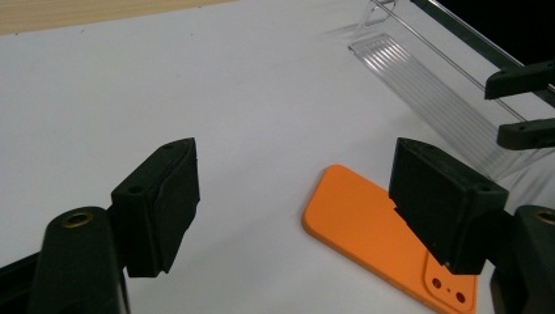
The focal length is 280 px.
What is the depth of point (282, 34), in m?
0.39
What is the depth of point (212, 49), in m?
0.34
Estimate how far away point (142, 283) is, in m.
0.19
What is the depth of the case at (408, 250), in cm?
22.2
